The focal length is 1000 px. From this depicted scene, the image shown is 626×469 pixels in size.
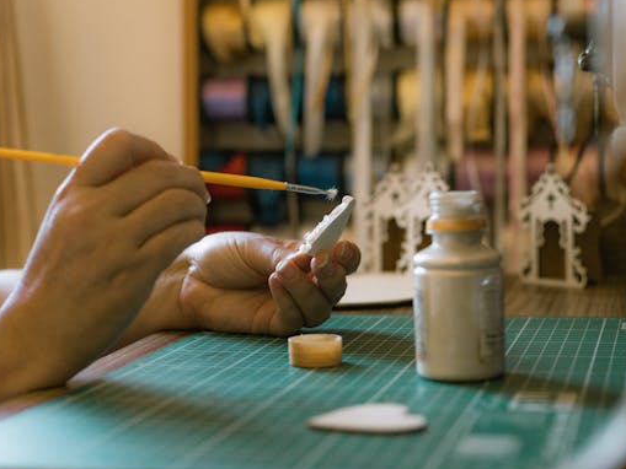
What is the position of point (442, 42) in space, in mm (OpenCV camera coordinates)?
(319, -476, 2456)

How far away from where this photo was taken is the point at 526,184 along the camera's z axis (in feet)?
7.72

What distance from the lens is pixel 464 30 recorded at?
7.93 feet

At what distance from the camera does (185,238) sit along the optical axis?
813mm

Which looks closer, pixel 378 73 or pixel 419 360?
pixel 419 360

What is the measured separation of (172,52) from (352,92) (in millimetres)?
630

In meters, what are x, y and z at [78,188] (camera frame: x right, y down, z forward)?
(-0.19, -0.04, 0.79)

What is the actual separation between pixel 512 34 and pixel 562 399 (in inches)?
70.8

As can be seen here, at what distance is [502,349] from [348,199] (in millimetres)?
331

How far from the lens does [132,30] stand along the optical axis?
2886mm

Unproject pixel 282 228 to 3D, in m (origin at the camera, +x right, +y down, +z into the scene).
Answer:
(-0.08, -0.01, 2.64)

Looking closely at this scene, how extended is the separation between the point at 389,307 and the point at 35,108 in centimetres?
200

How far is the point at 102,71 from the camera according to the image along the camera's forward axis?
293 cm

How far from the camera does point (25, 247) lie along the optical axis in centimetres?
281

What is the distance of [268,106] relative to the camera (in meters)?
2.55

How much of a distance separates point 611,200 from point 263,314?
75 cm

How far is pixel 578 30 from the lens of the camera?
60.6 inches

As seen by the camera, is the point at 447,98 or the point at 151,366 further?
the point at 447,98

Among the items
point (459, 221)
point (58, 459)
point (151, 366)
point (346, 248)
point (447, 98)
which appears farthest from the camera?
point (447, 98)

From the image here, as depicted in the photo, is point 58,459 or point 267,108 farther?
point 267,108

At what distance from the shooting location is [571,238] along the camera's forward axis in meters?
1.49

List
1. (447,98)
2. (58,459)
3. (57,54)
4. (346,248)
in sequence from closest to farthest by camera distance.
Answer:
(58,459)
(346,248)
(447,98)
(57,54)
